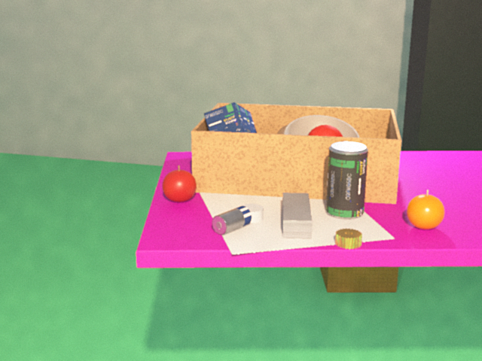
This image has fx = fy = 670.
[request] Report the depth value at the battery at x=231, y=219. Give it in centimeters. Spell it out.
[reply] one hundred seven centimetres
[request] How do the surface at x=396, y=105 and the block at x=297, y=216 compare, which is closer to the camera?
[reply] the block at x=297, y=216
[request] what is distance of the gear at x=348, y=238 to the camera
Give it in centimeters. Spell it out.
[reply] one hundred two centimetres
[request] Tell me the distance between the camera and the can at x=346, y=180. Give it in centimeters. Spell it out.
[reply] one hundred eleven centimetres
